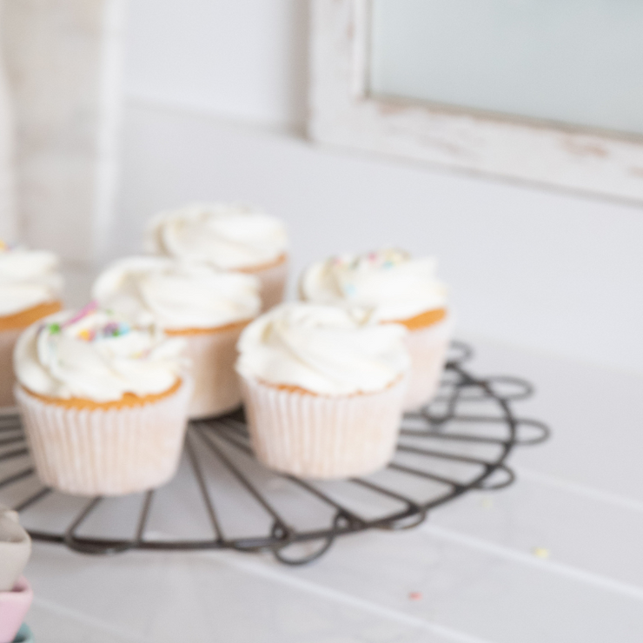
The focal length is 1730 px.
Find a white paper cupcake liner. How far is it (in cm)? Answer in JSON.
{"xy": [105, 444], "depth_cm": 66.4}
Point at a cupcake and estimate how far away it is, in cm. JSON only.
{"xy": [102, 401], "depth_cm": 65.6}
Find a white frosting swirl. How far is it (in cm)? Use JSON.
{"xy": [176, 293], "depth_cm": 71.5}
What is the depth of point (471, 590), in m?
0.653
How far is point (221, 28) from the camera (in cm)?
96.5
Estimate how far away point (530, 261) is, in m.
0.883
